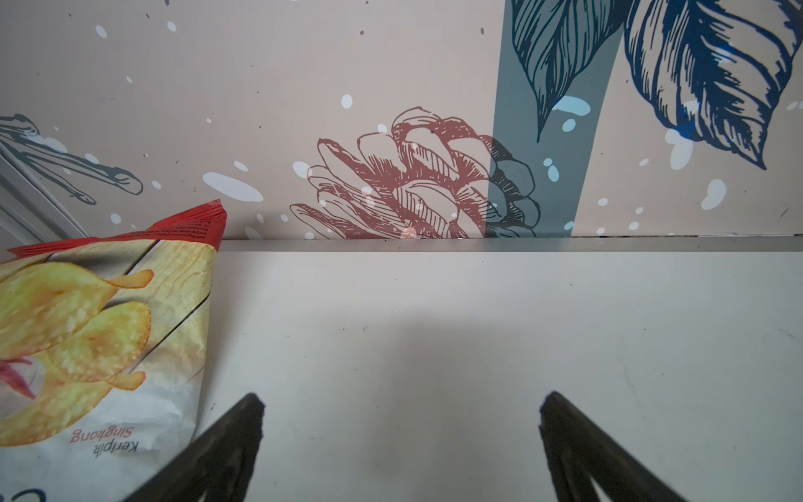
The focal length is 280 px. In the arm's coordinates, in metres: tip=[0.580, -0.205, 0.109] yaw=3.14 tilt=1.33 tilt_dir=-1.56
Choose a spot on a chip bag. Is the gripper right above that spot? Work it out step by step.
Chip bag: at (104, 304)
Going straight down, the gripper lands at: (412, 483)
Error right in the picture ≈ -0.193 m
Error up in the picture ≈ 0.081 m
Picture right, in the arm's axes = (cos(yaw), sin(yaw)) = (cos(3.14), sin(3.14)) = (-1.000, 0.002)
Picture up, in the arm's axes = (-sin(yaw), cos(yaw)) = (-0.002, -1.000)
Move = error right · picture right + error up · picture up = -0.193 · (-1.000, 0.002) + 0.081 · (-0.002, -1.000) = (0.193, -0.081) m
Target = tip + move = (0.580, -0.205) + (0.193, -0.081) = (0.773, -0.286) m
Distance to move = √(0.193² + (-0.081)²) = 0.209 m
Lined up (within 0.02 m)? 0.209 ≥ 0.02, so no
